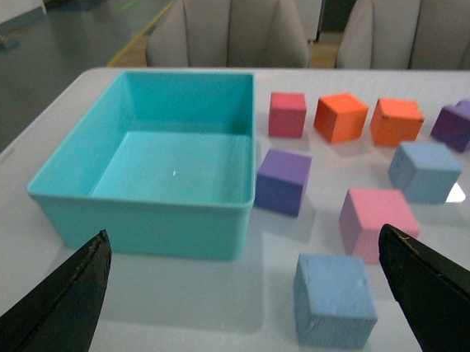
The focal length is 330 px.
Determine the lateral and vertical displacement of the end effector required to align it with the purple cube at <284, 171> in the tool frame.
8.9 centimeters right / 15.0 centimeters down
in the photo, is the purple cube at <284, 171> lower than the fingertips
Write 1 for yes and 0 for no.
0
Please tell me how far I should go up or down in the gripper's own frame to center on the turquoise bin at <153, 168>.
20.9 centimeters down
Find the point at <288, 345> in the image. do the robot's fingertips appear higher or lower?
higher
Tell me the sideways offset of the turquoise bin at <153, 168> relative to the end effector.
9.2 centimeters left
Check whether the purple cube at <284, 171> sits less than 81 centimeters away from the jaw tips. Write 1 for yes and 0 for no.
1
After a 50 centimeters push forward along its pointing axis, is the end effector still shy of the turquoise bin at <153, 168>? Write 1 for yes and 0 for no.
0
